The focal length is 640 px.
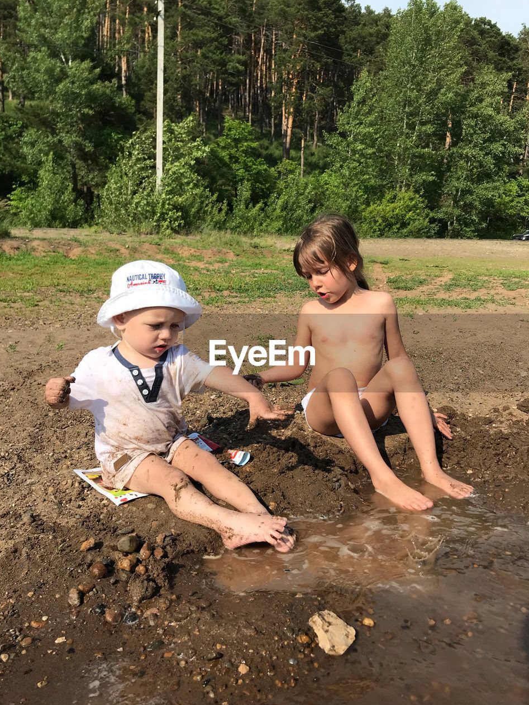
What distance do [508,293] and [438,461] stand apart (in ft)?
20.3

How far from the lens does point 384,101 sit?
114 feet

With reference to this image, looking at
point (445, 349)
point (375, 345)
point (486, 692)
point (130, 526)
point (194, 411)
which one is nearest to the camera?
point (486, 692)

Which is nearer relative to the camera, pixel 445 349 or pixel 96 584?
pixel 96 584

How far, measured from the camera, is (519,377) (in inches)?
200

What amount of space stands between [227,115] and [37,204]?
2960cm

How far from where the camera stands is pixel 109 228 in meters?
17.5

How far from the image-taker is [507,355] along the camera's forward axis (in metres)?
5.67

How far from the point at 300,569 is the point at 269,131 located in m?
53.4

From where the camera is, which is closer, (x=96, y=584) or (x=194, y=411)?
(x=96, y=584)

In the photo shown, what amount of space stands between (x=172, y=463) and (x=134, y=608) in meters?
0.91

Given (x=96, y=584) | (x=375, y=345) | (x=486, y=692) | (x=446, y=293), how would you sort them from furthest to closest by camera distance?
(x=446, y=293), (x=375, y=345), (x=96, y=584), (x=486, y=692)

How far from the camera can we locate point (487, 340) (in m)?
6.26

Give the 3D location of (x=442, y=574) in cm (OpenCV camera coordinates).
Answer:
(68, 85, 248)

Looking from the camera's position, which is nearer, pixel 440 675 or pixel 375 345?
pixel 440 675

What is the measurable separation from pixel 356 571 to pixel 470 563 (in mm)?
482

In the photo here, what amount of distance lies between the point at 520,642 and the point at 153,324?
1.85 meters

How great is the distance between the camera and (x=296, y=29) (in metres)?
42.4

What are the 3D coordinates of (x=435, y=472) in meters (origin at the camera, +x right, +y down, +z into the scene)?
(0.87, 0.61, 3.26)

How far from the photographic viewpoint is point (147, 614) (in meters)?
2.20

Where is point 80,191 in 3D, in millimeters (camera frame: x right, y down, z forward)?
(-9935, -8726, 34835)

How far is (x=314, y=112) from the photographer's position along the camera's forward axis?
47513 mm

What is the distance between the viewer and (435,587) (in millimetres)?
2379
